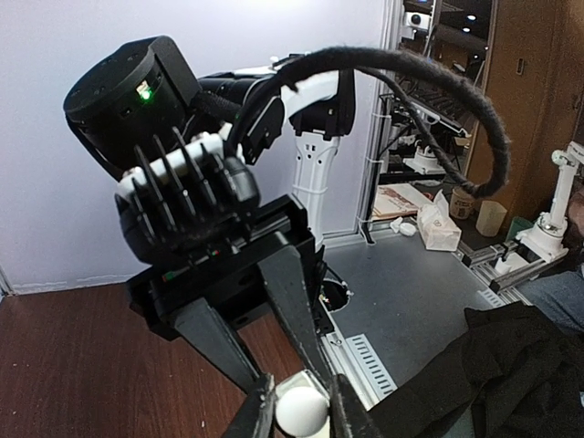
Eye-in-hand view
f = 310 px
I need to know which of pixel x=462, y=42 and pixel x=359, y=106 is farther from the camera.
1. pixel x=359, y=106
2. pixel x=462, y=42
2

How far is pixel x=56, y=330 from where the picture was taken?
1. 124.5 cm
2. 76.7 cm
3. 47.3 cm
3

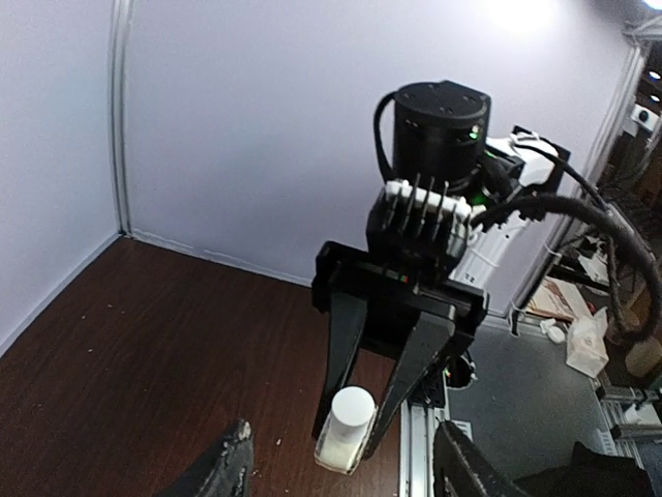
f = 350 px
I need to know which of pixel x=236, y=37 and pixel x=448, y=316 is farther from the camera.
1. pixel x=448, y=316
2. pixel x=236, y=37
2

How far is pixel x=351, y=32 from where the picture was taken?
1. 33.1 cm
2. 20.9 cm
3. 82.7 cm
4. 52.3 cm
4

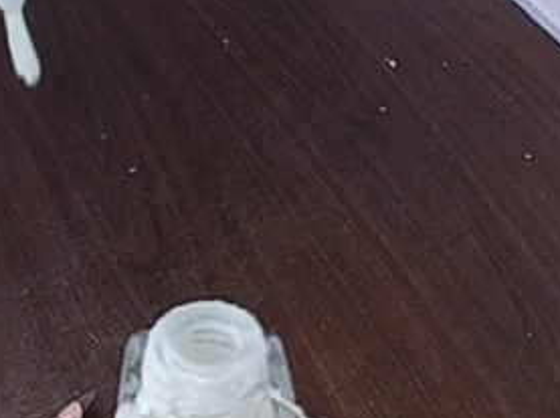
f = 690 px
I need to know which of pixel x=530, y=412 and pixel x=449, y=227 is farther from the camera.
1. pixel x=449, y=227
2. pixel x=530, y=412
1

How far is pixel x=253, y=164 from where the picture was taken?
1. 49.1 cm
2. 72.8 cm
1

